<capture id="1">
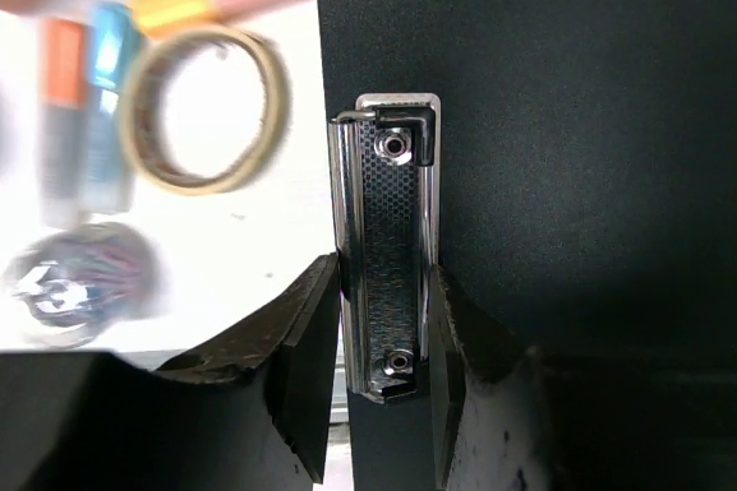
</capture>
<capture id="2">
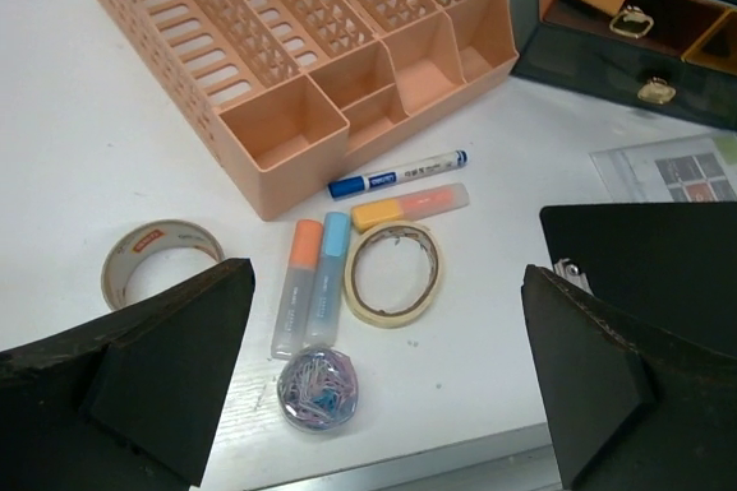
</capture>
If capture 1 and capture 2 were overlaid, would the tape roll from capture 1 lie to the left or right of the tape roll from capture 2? left
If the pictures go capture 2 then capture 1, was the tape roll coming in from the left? no
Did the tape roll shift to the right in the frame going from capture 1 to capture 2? yes
